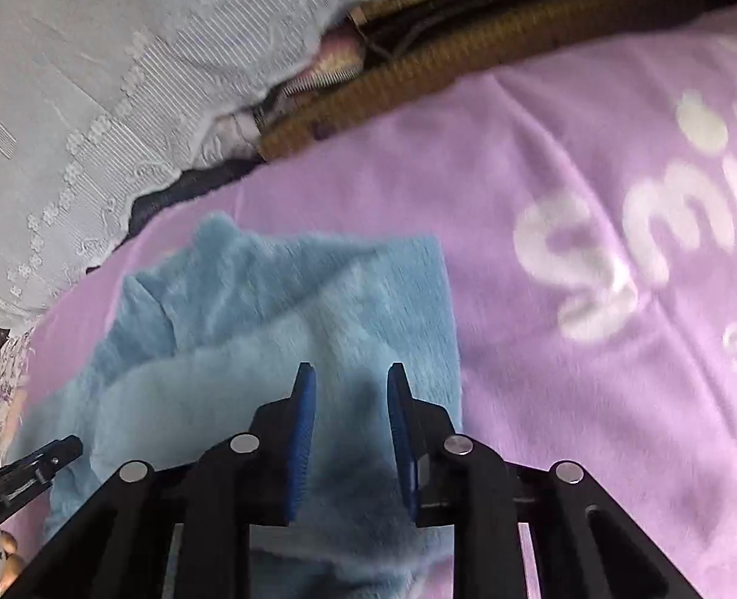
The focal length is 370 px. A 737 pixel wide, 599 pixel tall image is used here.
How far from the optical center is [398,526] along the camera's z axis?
10.9 cm

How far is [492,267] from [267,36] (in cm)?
37.3

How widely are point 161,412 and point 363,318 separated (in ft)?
0.490

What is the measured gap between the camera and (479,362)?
137 mm

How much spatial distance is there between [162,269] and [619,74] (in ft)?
1.235

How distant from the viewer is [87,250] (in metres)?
0.568

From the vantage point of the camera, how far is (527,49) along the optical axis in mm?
334

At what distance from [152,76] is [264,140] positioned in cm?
18.9

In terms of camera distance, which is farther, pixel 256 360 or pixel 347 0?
pixel 347 0

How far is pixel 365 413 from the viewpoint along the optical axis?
5.62 inches

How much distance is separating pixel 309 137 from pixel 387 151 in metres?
0.234

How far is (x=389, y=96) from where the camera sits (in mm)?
385

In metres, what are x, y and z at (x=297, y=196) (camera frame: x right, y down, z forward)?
(-0.050, -0.074, 0.255)

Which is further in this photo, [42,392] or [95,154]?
[95,154]

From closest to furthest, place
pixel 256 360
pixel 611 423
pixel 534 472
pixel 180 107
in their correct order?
pixel 534 472, pixel 611 423, pixel 256 360, pixel 180 107

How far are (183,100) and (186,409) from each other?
409mm

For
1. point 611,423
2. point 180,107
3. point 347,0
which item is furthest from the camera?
point 180,107

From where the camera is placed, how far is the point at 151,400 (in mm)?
211

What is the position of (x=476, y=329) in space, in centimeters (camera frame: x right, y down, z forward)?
(4.3, 1.2, 14.4)

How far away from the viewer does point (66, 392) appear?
316 mm

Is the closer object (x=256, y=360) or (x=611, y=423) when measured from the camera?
(x=611, y=423)

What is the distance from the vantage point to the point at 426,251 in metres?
0.169

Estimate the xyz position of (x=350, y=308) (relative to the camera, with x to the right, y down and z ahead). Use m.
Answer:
(-0.008, 0.004, 0.165)
